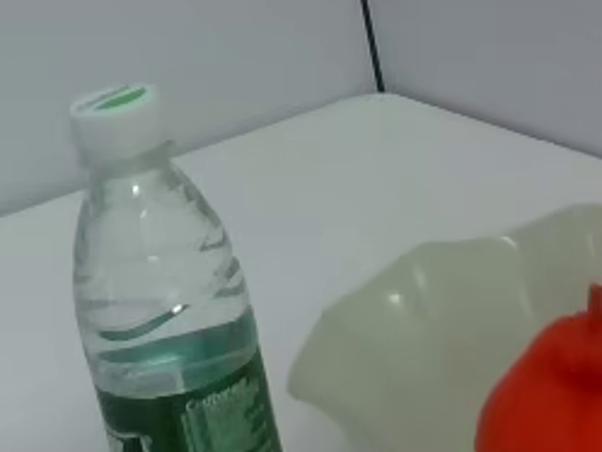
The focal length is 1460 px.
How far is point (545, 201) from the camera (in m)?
0.775
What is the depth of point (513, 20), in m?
0.848
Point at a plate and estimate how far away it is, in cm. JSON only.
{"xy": [404, 342], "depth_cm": 58.9}
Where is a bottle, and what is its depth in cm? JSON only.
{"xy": [175, 371], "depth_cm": 48.3}
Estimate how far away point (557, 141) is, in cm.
84.4
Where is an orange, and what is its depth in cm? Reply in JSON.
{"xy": [588, 416], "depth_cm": 46.9}
